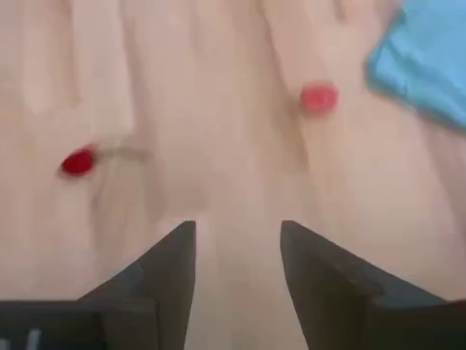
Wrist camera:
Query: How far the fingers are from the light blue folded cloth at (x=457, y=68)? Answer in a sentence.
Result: Distance from the claw tips to the light blue folded cloth at (x=457, y=68) is estimated at 30.6 cm.
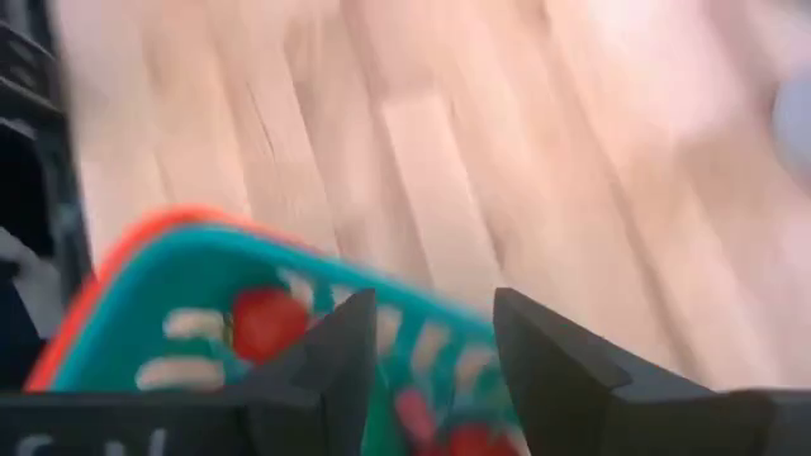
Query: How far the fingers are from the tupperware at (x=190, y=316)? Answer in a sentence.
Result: Distance from the claw tips to the tupperware at (x=190, y=316) is estimated at 16.0 cm.
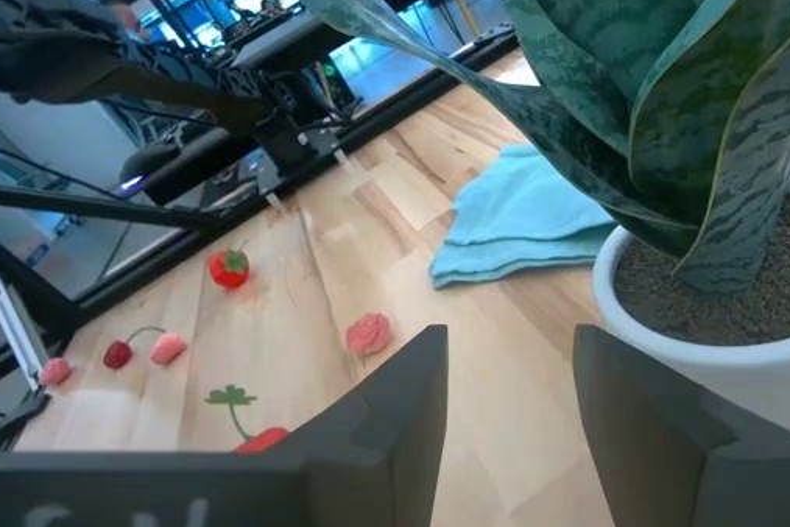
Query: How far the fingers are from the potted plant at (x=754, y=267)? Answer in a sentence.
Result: Distance from the claw tips to the potted plant at (x=754, y=267) is estimated at 9.1 cm.
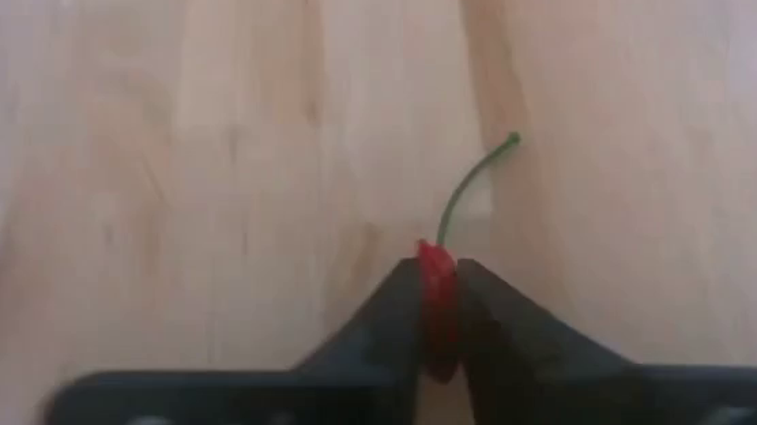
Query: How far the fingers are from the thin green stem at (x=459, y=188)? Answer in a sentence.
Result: Distance from the claw tips to the thin green stem at (x=459, y=188) is estimated at 2.6 cm.
